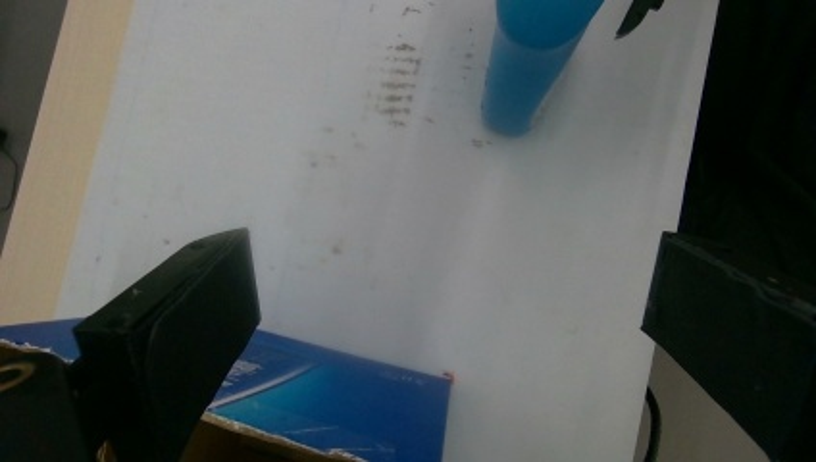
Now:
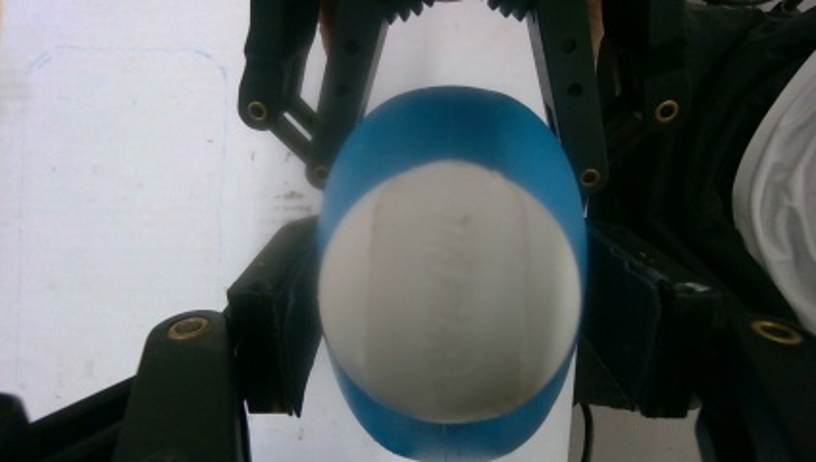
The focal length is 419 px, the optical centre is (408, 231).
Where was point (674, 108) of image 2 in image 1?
moved
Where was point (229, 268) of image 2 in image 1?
[331, 110]
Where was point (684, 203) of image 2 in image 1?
[796, 132]
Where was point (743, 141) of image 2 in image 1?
out of view
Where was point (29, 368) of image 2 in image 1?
[125, 186]
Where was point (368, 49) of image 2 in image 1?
moved
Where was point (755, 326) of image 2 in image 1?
on the gripper
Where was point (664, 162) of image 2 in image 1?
[777, 92]
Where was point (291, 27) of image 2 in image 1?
out of view
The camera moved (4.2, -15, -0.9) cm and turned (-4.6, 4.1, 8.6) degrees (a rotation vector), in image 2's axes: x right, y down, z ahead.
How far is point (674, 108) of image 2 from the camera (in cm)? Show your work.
Same point in image 1: it moved, so can't triangulate
Depth by eye: about 9.7 cm
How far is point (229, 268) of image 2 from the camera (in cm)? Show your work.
Same point in image 1: (331, 110)
Lens distortion: small
With the camera's turn undone = (331, 110) rotated by (4.6, -4.1, -8.6) degrees = (276, 86)
Shift in y = 86 - 268 = -182 px
Pixels from centre = 86 - 231 = -145 px
Depth = (focal length * move down - pixels from centre * move ahead) / shift = (419 * (-15) - (-145) * (-0.9)) / (-182) = (-6285 - 130.5) / (-182) = -6415.5 / (-182) = 35.2 cm
